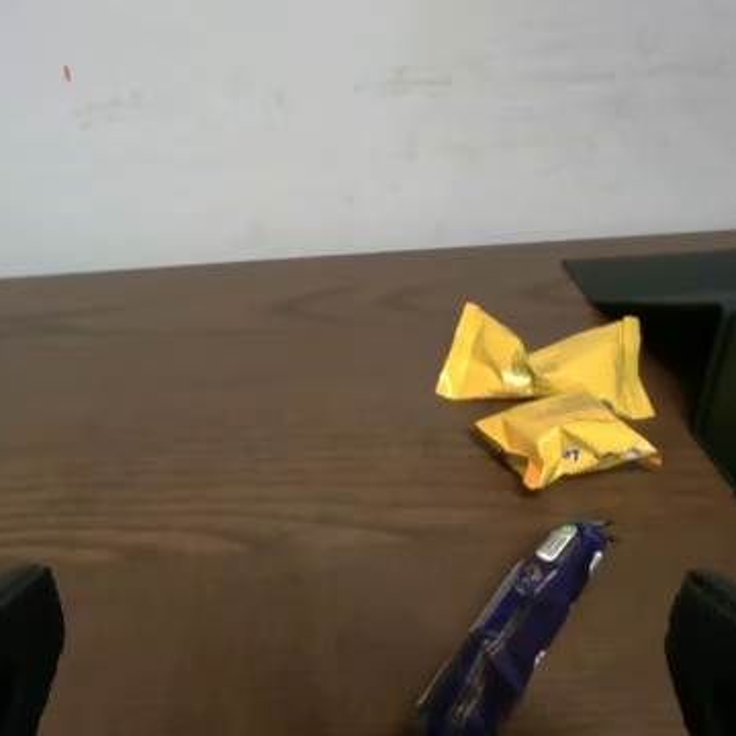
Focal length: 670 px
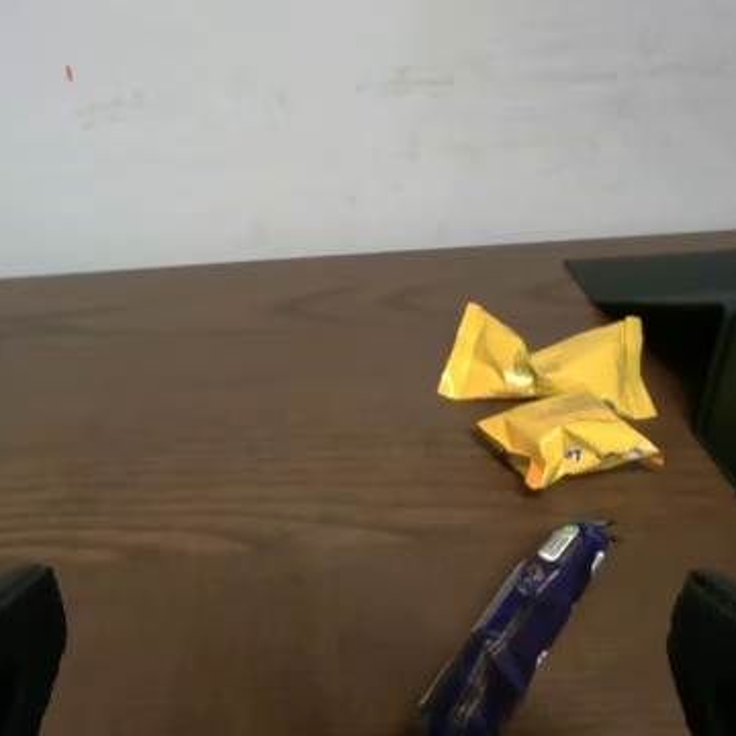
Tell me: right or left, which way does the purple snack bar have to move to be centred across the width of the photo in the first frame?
left

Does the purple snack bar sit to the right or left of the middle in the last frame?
right

